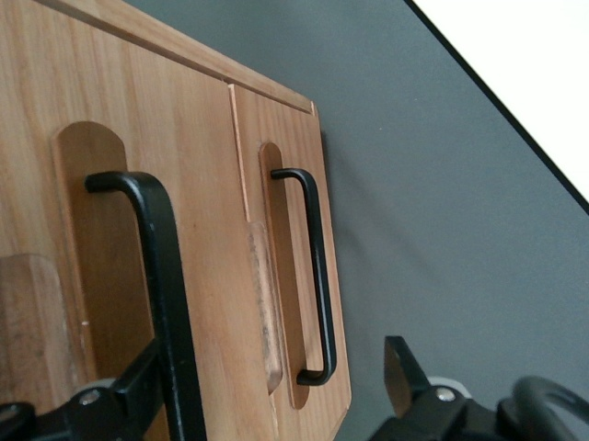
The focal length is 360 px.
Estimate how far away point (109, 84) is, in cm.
15.3
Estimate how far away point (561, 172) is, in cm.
30.4
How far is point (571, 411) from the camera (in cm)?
10.6
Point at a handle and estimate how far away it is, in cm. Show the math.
Pixel: (145, 193)
Edge pixels: (120, 172), (204, 418)
Span in the image = √((204 - 120)² + (418 - 172)²) = 260 px
Physical span ≈ 10.0 cm
Distance = focal length · physical span / span in the image = 360 · 10.0 / 260 = 13.8 cm
